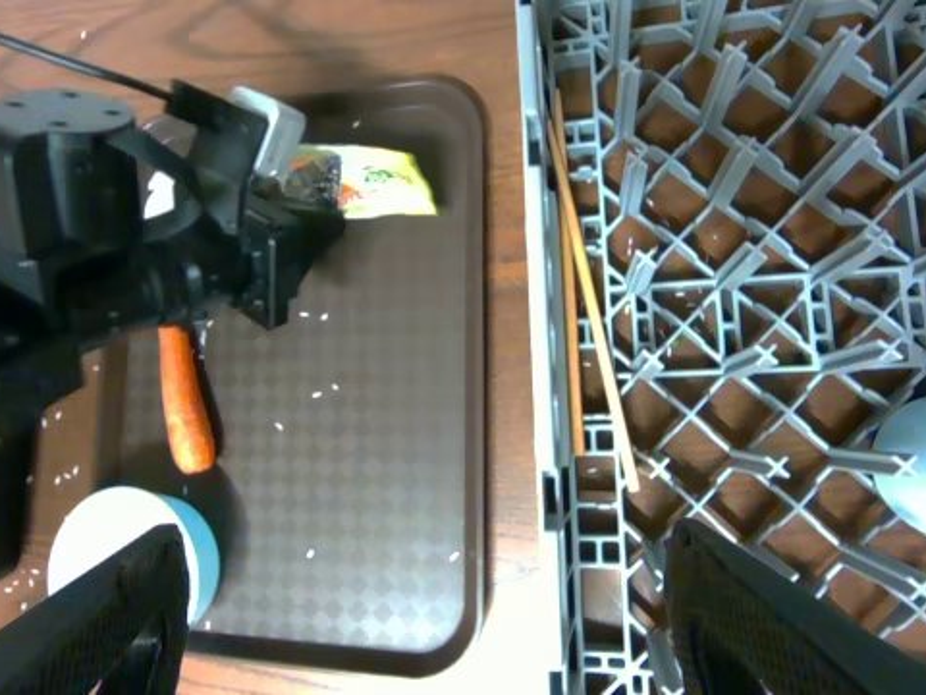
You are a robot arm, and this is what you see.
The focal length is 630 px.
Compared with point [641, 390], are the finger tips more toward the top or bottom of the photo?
Bottom

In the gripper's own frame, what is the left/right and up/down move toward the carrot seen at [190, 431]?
Left 6.8 inches, down 6.7 inches

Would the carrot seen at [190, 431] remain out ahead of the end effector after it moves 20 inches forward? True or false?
False

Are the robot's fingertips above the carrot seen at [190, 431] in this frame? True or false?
False

